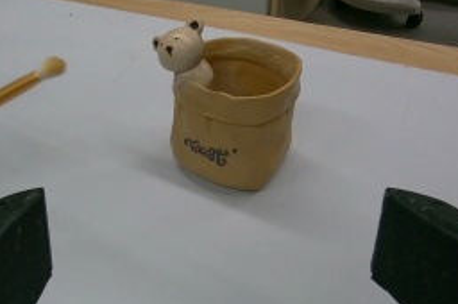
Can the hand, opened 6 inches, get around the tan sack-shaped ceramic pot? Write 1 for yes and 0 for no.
1

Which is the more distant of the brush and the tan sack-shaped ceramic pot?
The tan sack-shaped ceramic pot.

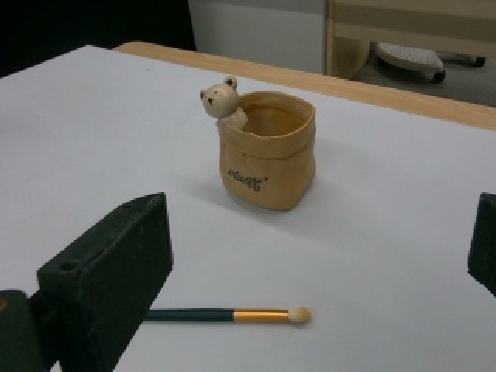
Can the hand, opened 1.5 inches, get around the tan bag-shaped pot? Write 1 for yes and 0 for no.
0

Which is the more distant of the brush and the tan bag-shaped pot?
The tan bag-shaped pot.

